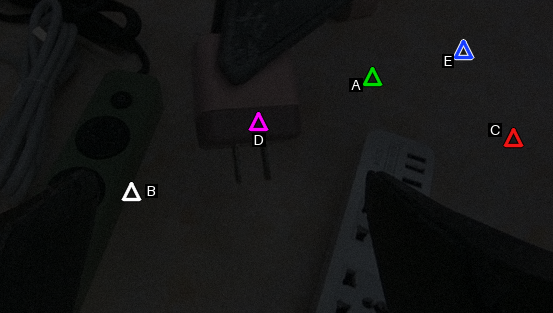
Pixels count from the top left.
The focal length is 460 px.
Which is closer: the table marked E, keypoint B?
Keypoint B.
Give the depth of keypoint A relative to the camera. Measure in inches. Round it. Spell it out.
Sixteen inches.
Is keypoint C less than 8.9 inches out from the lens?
No.
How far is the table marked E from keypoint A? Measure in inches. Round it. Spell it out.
Four inches.
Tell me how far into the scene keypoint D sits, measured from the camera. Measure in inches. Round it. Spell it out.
Seven inches.
